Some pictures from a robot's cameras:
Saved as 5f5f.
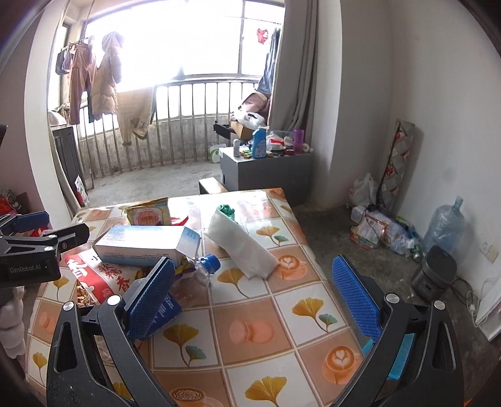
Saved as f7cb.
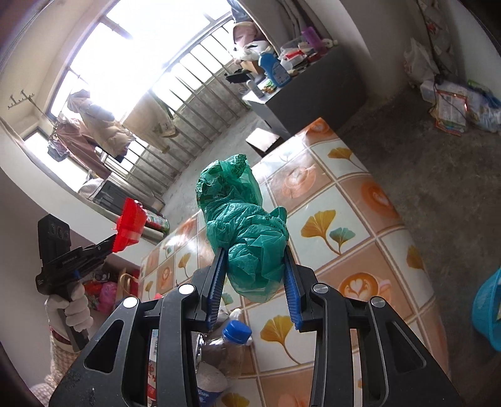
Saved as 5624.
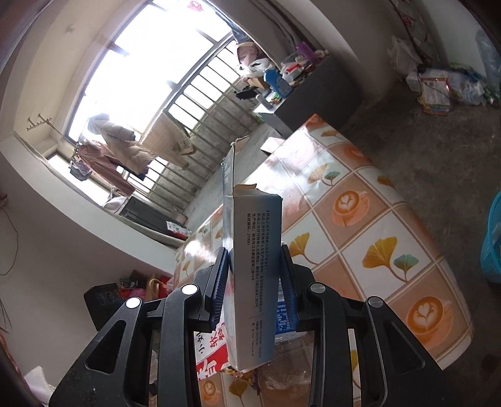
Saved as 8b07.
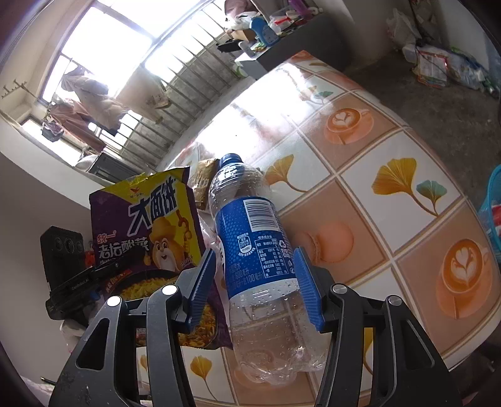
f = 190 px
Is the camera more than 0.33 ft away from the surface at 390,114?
Yes.
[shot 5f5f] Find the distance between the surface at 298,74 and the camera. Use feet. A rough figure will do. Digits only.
4
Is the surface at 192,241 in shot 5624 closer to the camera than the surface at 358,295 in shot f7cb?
No.
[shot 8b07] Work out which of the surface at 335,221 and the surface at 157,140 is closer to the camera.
surface at 335,221
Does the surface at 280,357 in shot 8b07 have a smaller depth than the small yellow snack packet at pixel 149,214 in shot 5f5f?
Yes.
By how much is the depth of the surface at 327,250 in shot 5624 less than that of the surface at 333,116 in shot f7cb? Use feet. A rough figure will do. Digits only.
2
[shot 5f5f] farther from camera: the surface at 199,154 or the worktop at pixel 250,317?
surface at 199,154
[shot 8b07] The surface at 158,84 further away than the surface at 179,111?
No.
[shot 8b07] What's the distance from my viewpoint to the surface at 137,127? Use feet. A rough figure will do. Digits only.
7
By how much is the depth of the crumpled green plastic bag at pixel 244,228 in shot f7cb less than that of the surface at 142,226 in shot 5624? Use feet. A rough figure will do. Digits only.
4
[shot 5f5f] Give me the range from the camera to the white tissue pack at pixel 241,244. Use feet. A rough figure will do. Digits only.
1
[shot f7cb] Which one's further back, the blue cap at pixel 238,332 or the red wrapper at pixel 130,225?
red wrapper
